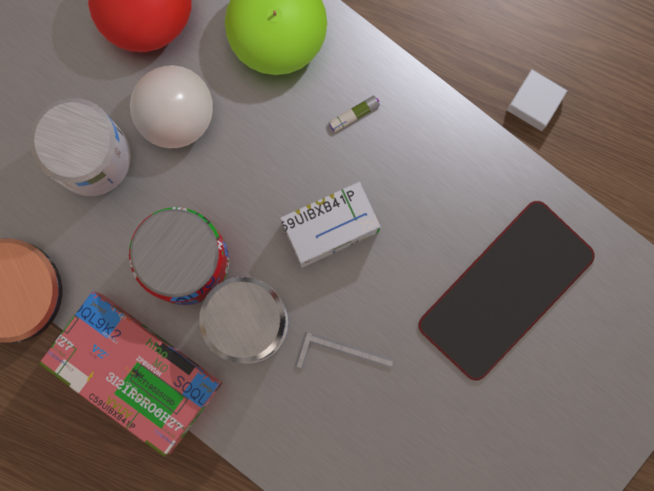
Q: What is the longest measurement of the box located at (131, 373)?
1: 0.25 metres
2: 0.13 metres
3: 0.06 metres
A: 2
Q: Looking at the picture, what's the actual width of the ball located at (171, 106)?
1: 0.03 metres
2: 0.30 metres
3: 0.14 metres
4: 0.07 metres
A: 4
Q: Do you know how wide the can located at (244, 320) is?
1: 0.07 metres
2: 0.04 metres
A: 1
Q: Find the true width of the box located at (131, 373).
1: 0.04 metres
2: 0.14 metres
3: 0.07 metres
A: 3
